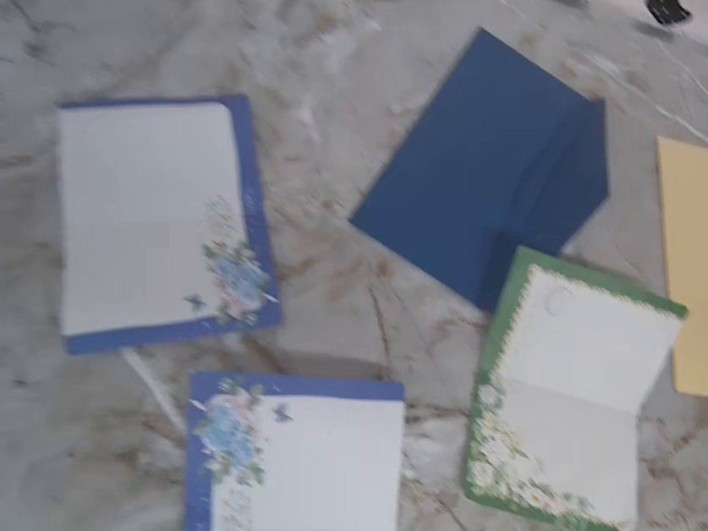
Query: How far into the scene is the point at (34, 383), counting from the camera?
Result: roughly 34.2 cm
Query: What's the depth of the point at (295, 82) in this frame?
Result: roughly 45.8 cm
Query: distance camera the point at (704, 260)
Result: roughly 43.7 cm
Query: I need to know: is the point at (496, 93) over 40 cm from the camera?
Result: yes
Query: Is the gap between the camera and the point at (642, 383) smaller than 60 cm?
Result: yes
